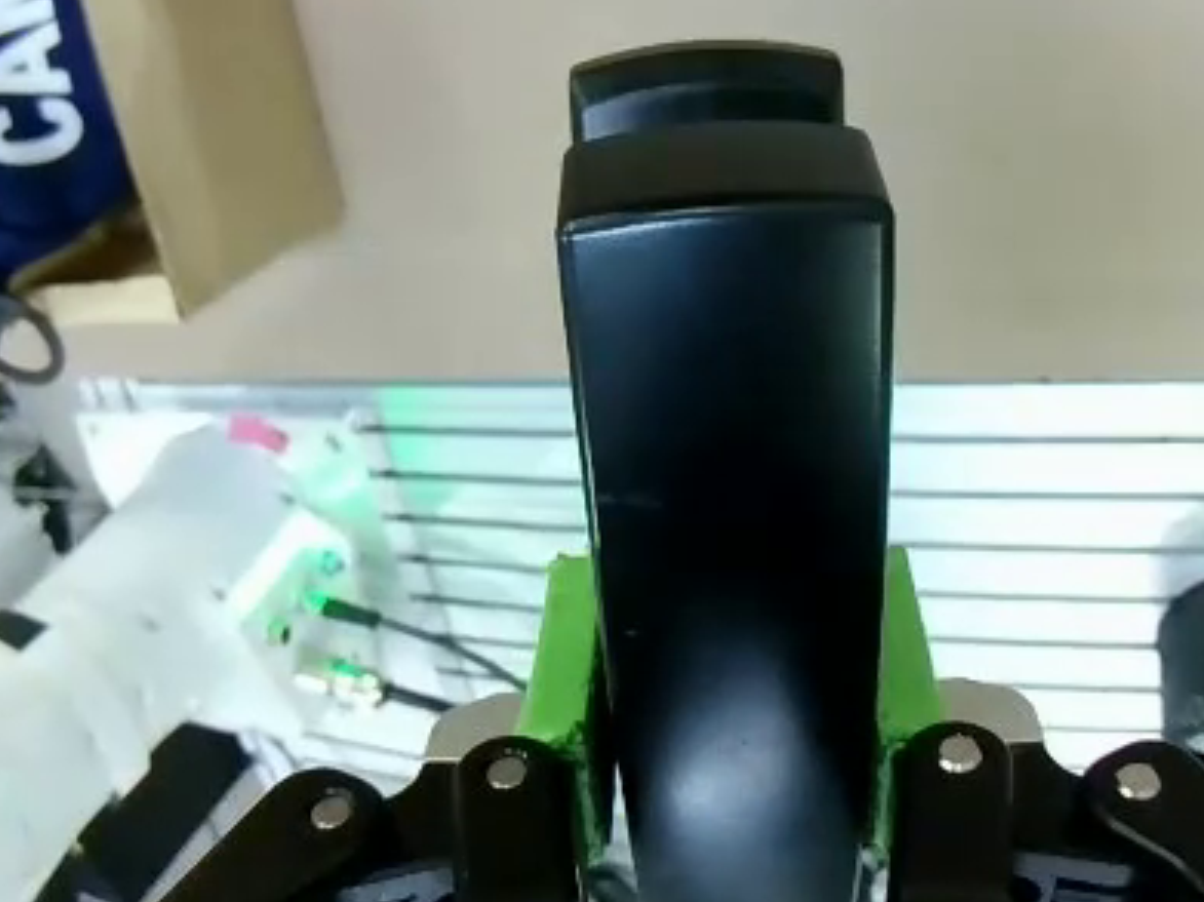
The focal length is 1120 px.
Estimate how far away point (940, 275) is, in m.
0.313
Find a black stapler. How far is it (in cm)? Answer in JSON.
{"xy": [728, 481], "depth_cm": 9.7}
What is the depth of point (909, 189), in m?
0.305
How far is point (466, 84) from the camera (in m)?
0.333
